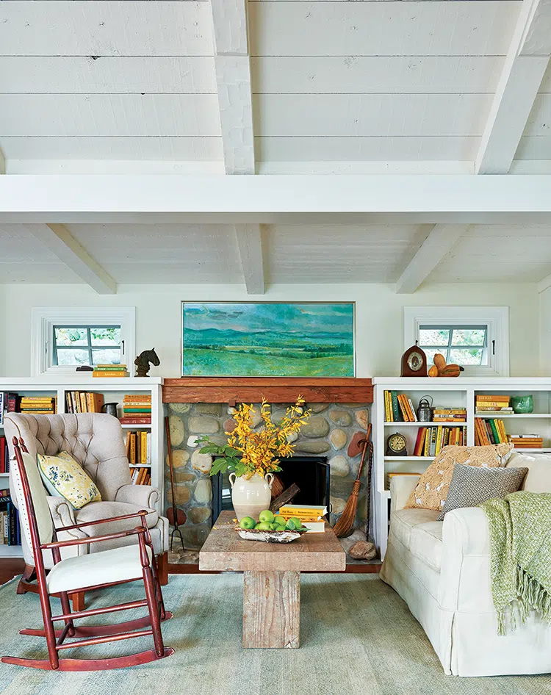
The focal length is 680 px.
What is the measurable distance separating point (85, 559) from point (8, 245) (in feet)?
8.16

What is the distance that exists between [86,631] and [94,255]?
262cm

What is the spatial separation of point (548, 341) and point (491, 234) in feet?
5.25

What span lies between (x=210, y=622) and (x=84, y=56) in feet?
8.85

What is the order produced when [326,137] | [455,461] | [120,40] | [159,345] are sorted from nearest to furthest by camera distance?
[120,40] → [326,137] → [455,461] → [159,345]

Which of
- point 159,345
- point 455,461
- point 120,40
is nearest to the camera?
point 120,40

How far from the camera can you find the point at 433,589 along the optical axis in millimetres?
3094

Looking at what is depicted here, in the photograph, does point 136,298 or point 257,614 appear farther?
point 136,298

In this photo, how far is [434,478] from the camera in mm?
4152

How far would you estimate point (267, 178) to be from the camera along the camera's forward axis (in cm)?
329

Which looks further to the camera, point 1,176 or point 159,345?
point 159,345

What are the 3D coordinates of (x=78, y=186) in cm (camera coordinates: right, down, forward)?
(-94, -77, 327)

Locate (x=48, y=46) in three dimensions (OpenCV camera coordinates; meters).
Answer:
(-0.92, -1.22, 2.77)

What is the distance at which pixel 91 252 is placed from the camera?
4.79 meters

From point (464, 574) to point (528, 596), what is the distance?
26 centimetres

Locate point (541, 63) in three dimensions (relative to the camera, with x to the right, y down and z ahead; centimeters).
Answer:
(106, -113, 271)

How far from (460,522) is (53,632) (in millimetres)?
1798

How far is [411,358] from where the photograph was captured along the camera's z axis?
538 centimetres

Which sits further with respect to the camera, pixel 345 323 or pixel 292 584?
pixel 345 323

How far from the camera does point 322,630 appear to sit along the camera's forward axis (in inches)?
130

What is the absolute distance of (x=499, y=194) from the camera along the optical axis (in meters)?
3.27

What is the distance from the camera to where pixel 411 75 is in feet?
9.57

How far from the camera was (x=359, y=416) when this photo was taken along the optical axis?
567 cm
